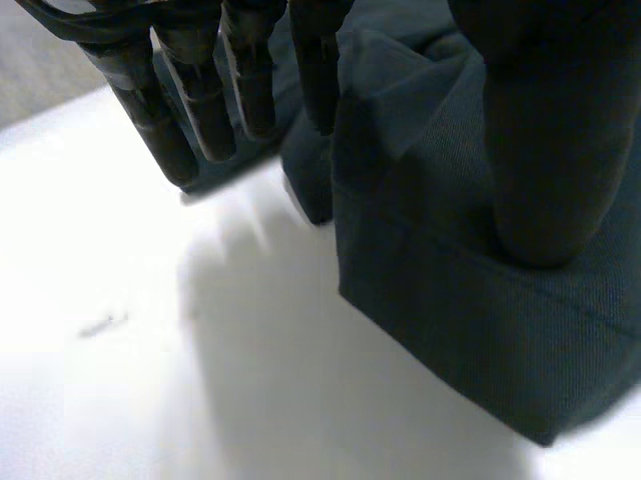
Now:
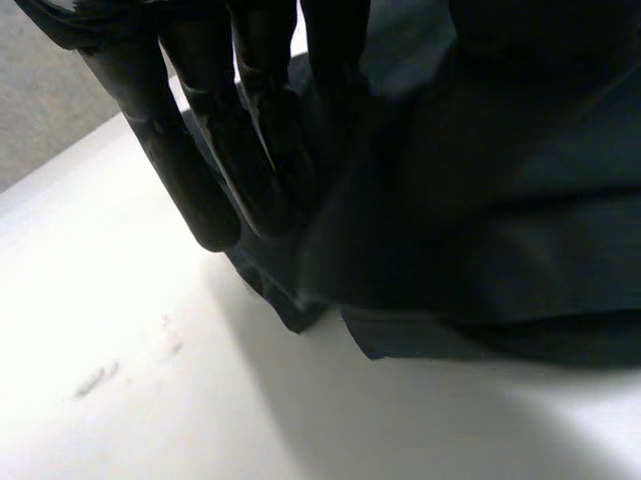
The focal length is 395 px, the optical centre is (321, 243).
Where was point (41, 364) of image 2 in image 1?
[51, 293]
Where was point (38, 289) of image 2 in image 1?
[64, 215]
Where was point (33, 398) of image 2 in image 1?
[37, 326]
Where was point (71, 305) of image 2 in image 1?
[93, 239]
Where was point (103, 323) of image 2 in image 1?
[122, 266]
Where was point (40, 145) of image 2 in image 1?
[95, 71]
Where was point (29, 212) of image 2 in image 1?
[70, 135]
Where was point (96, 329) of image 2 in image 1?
[113, 271]
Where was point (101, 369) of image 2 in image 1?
[108, 316]
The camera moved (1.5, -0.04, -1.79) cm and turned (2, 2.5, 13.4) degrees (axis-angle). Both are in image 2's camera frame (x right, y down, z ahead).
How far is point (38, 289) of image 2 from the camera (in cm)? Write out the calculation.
Match in image 1: (64, 215)
Lens distortion: small
Without the rotation = (64, 215) rotated by (-2, -2.5, -13.4) degrees = (41, 292)
Shift in x = 41 − 38 = 3 px, too small to triangulate
Estimated depth ≈ 30.7 cm
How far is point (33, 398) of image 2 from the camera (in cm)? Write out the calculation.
Match in image 1: (37, 326)
Lens distortion: small
Without the rotation = (37, 326) rotated by (-2, -2.5, -13.4) degrees = (37, 412)
Shift in y = 412 − 398 = 14 px
Pixels from centre = 412 − 243 = 169 px
Depth = (focal length × move down − pixels from centre × move ahead) ÷ shift = (395 × (-0.04) − 169 × (-1.79)) ÷ 14 = (-15.8 − (-302.51)) ÷ 14 = 286.71 ÷ 14 = 20.5 cm
